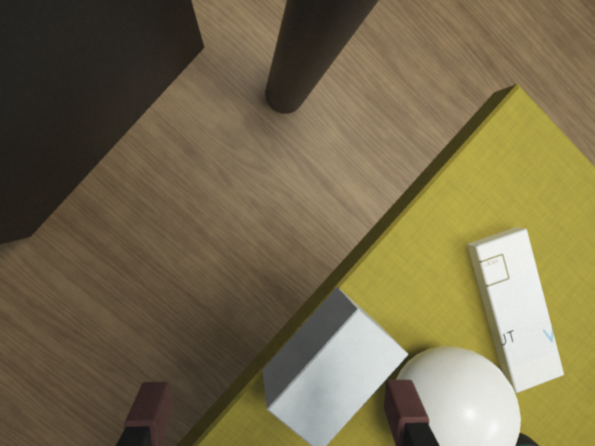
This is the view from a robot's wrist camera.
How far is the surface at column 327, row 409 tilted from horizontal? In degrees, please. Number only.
0

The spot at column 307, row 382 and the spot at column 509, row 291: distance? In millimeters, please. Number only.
137

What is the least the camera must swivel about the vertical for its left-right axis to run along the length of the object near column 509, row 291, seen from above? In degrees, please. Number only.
72

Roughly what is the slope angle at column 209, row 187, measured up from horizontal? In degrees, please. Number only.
0

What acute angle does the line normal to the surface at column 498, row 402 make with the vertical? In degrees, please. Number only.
36

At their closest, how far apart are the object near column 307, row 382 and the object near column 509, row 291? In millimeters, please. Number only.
67

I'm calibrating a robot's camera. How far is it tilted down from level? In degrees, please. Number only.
82

